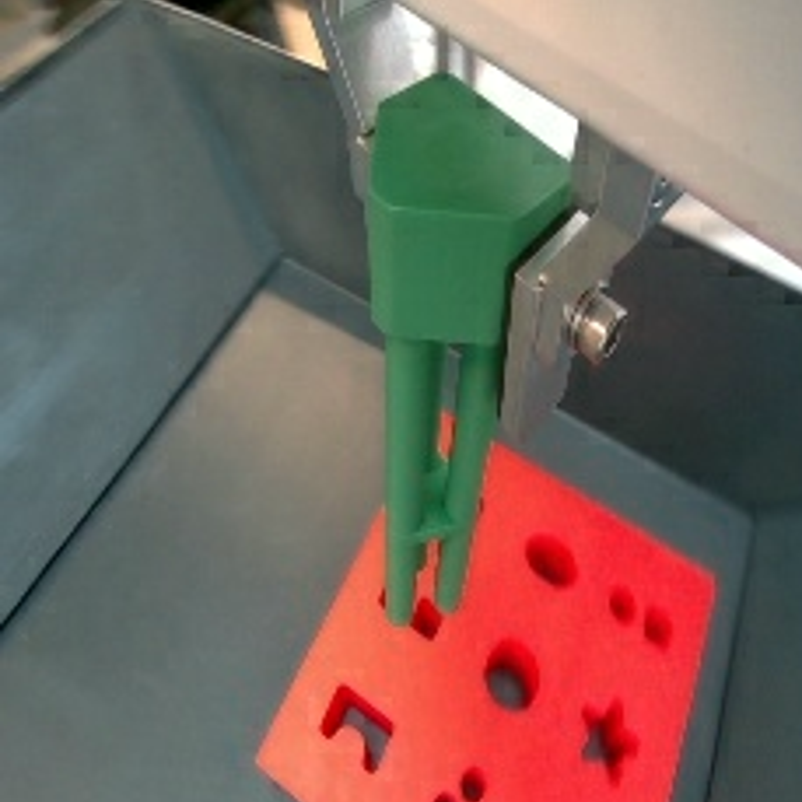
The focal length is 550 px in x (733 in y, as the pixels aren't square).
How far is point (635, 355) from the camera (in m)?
0.45
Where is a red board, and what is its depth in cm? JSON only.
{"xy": [548, 716], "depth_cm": 34.8}
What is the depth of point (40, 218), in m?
0.44
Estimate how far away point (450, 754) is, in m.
0.34
